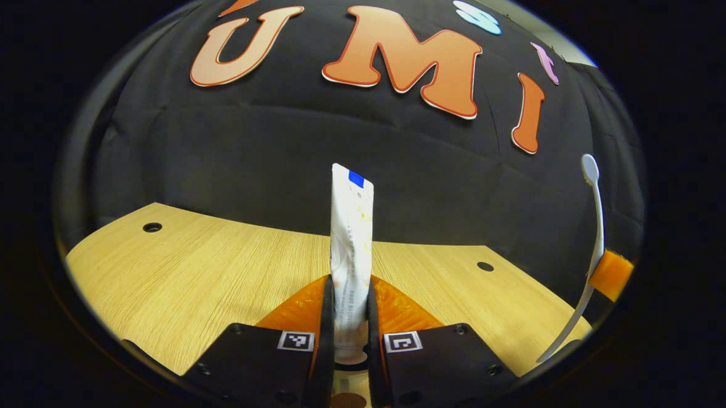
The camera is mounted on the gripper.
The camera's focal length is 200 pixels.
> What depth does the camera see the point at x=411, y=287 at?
0.344 m
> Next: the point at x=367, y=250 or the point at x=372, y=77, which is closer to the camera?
the point at x=367, y=250
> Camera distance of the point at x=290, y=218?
0.459 m
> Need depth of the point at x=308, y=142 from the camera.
0.391 m
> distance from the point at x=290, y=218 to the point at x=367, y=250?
0.381 m
